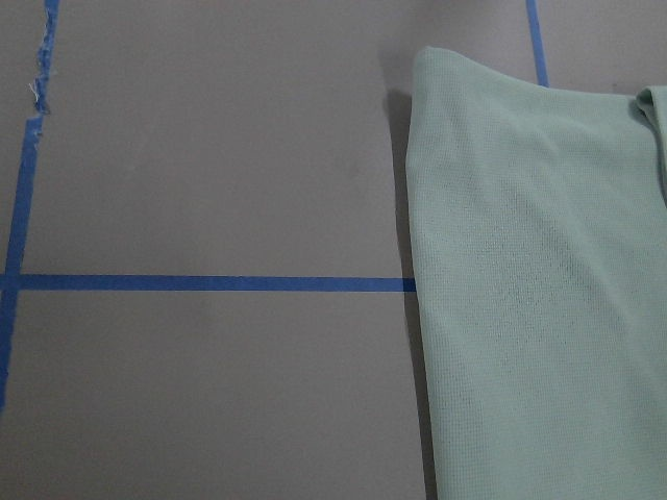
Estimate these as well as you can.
Input: How far from the camera would you say pixel [318, 221] is?
Output: 13.8 in
Input: Of pixel [660, 57] and pixel [210, 95], which one is farther from the camera?
Output: Pixel [660, 57]
Input: How far into the scene is pixel [350, 436], counting from the camera?
Output: 12.5 in
Input: Pixel [210, 95] from pixel [532, 424], distance?
Output: 13.0 in
Input: Give me the depth of pixel [532, 424].
Output: 13.3 in
Input: Give me the depth of pixel [400, 257].
Output: 14.0 in
Input: Report the depth value at pixel [323, 379].
Output: 12.7 in
